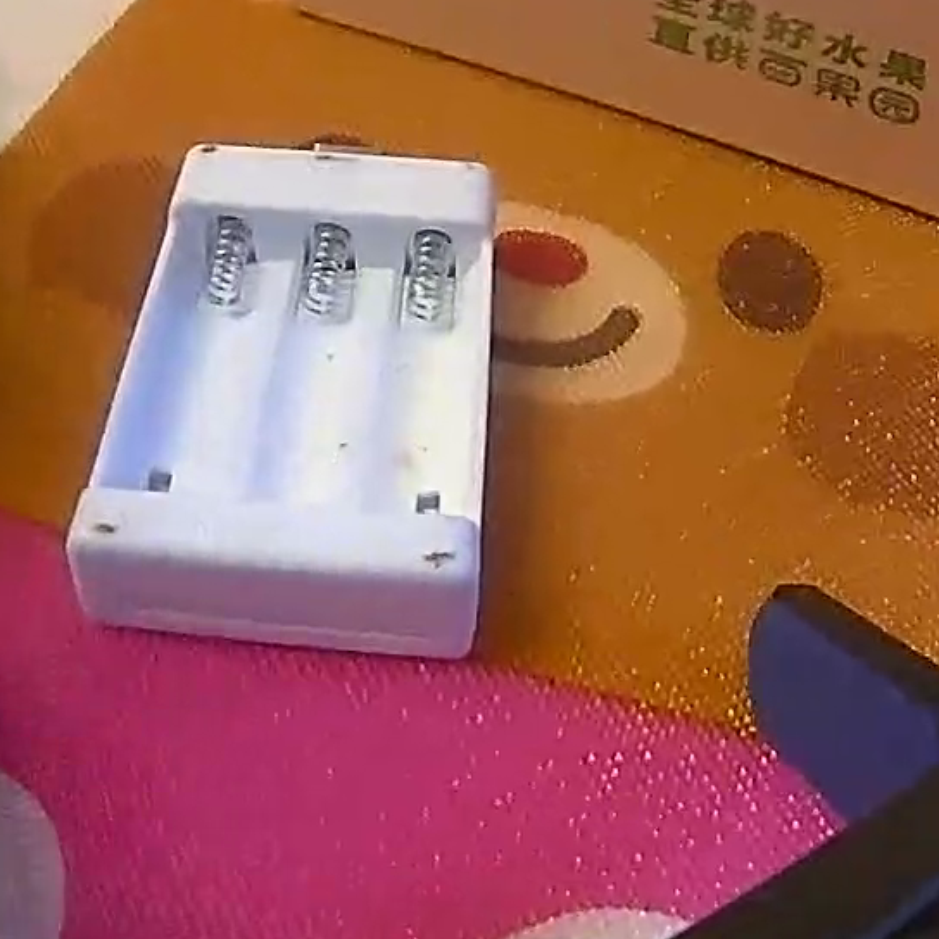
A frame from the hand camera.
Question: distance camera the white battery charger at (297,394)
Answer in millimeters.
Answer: 170 millimeters.

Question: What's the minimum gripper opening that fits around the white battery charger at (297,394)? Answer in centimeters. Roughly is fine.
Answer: 5 centimeters.

